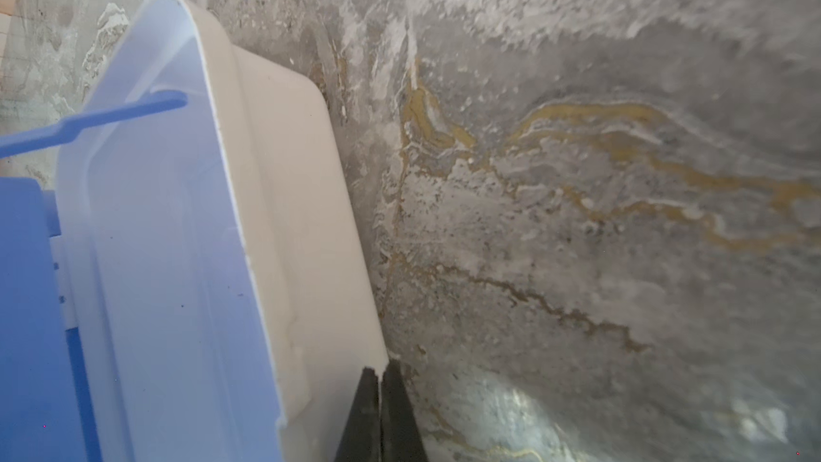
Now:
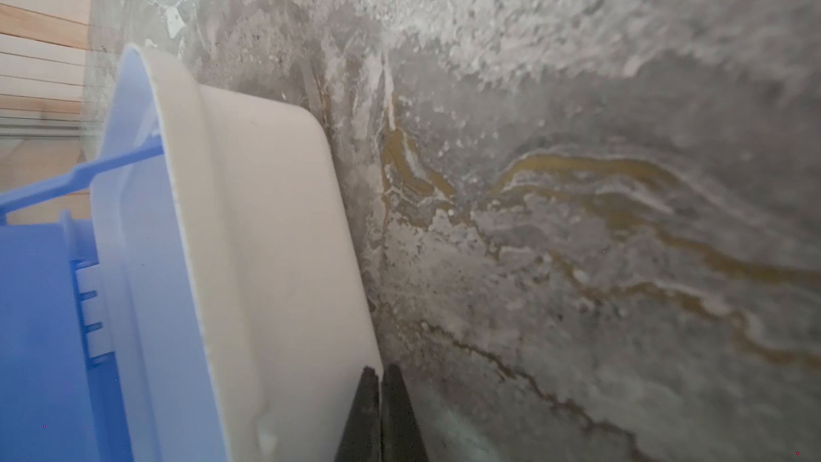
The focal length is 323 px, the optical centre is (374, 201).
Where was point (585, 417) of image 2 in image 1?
[588, 322]
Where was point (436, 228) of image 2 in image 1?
[455, 176]
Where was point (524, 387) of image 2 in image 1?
[534, 306]
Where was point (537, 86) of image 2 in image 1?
[554, 47]
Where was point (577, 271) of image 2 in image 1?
[584, 199]
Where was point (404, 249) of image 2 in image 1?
[421, 200]
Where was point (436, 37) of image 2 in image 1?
[462, 5]
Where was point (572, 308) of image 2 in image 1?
[579, 231]
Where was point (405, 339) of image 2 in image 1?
[418, 284]
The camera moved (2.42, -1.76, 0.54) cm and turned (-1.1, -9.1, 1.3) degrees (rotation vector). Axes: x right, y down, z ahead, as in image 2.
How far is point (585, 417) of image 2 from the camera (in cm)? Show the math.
Match in image 1: (588, 322)
Lens distortion: small, but non-square pixels can throw off triangulation
Estimated depth ≈ 7.1 cm
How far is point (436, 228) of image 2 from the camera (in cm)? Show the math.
Match in image 1: (455, 176)
Lens distortion: small
Corrected for the turn = (455, 176) rotated by (1.1, 9.1, -1.3) degrees = (512, 166)
Parallax in x = 512 - 436 = 76 px
Pixels from centre = 512 - 374 = 138 px
Depth = (focal length * move right - pixels from centre * move ahead) / parallax = (323 * 2.42 - 138 * 0.54) / 76 = (781.66 - 74.52) / 76 = 707.14 / 76 = 9.3 cm
